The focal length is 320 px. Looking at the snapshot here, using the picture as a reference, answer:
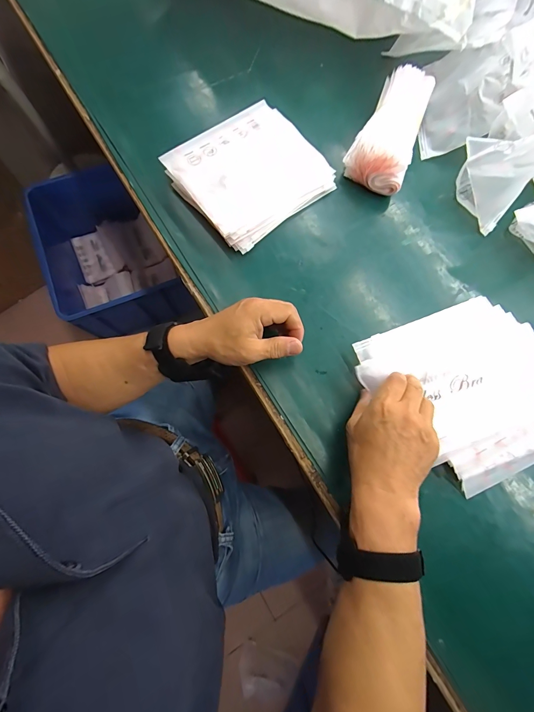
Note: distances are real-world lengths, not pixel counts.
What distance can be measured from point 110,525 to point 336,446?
263 mm

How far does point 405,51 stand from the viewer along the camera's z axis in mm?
530

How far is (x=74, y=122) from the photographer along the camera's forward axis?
142.3 centimetres

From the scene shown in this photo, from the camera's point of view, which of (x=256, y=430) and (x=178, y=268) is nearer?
(x=178, y=268)

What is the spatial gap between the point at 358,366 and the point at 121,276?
1.06 m

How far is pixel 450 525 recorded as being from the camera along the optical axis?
0.38 meters

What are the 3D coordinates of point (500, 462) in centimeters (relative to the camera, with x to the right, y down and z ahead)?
(28.1, 12.9, 38.3)

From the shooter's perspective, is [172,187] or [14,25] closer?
[172,187]

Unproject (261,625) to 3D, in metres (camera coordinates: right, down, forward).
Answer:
(-0.016, 0.866, 1.022)

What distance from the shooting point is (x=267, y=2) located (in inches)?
20.90

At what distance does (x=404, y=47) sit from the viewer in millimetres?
529

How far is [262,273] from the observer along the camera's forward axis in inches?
17.58

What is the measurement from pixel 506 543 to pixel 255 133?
634 millimetres

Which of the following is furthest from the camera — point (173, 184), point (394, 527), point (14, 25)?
point (14, 25)

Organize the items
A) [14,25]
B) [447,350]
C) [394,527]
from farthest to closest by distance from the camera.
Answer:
1. [14,25]
2. [447,350]
3. [394,527]

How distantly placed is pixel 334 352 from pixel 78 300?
1083mm

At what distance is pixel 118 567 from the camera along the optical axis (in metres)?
0.21

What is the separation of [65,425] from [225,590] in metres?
0.40

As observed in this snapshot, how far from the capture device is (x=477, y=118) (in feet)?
1.52

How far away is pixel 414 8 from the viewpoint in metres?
0.45

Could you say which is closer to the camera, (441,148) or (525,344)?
(525,344)

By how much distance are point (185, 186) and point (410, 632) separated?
54.3 cm

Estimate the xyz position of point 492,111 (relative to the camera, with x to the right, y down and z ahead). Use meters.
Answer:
(0.323, -0.350, 0.455)
